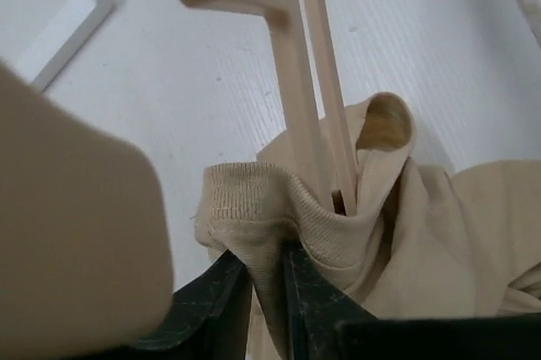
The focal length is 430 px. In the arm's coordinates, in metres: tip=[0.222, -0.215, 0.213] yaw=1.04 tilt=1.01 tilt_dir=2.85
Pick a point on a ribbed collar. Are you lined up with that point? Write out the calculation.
Ribbed collar: at (289, 209)
Where the gripper would land if lowered vertically: (362, 243)
Gap right in the image ≈ 0.014 m (measured parallel to the ground, though from here the point appears left of the landing spot)
Gap up in the image ≈ 0.013 m
Image right, in the arm's axes = (cos(yaw), sin(yaw)) = (cos(1.04), sin(1.04)) = (0.506, 0.862)
Image up, in the arm's axes = (-sin(yaw), cos(yaw)) = (-0.862, 0.506)
Move = gap right × image right + gap up × image up = 0.014 × (0.506, 0.862) + 0.013 × (-0.862, 0.506) = (-0.004, 0.019) m
Target = tip + move = (0.222, -0.215) + (-0.004, 0.019) = (0.218, -0.196) m
Length of the move = √((-0.004)² + 0.019²) = 0.019 m
Lined up (within 0.02 m)? 0.019 < 0.02, so yes
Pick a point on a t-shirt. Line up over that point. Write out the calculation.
T-shirt: at (475, 231)
Where the gripper would land if lowered vertically: (362, 243)
Gap right in the image ≈ 0.078 m
Gap up in the image ≈ 0.009 m
Image right, in the arm's axes = (cos(yaw), sin(yaw)) = (cos(1.04), sin(1.04)) = (0.506, 0.862)
Image up, in the arm's axes = (-sin(yaw), cos(yaw)) = (-0.862, 0.506)
Move = gap right × image right + gap up × image up = 0.078 × (0.506, 0.862) + 0.009 × (-0.862, 0.506) = (0.032, 0.072) m
Target = tip + move = (0.222, -0.215) + (0.032, 0.072) = (0.254, -0.143) m
Length of the move = √(0.032² + 0.072²) = 0.079 m
Lined up before the move (within 0.02 m)? 0.079 ≥ 0.02, so no
